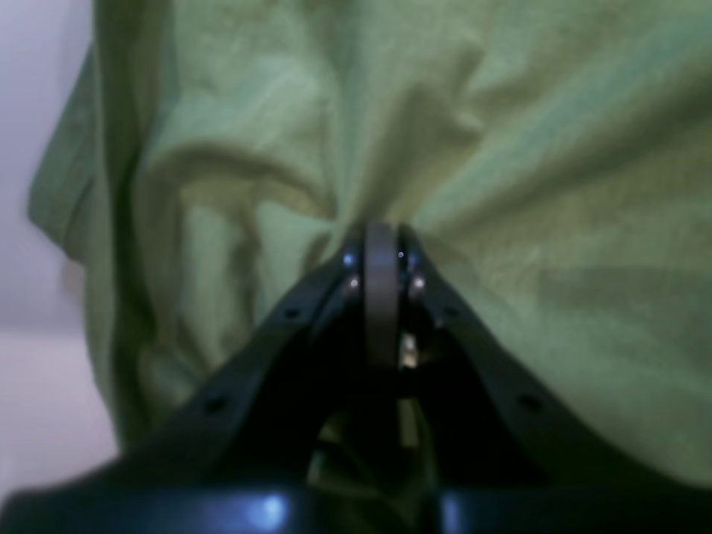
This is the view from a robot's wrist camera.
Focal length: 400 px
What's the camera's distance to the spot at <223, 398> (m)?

0.064 m

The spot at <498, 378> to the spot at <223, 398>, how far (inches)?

1.7 in

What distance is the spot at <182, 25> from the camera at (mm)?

128 mm

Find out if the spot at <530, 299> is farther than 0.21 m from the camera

no

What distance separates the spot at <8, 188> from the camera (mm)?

132 mm

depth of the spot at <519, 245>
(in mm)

127 mm

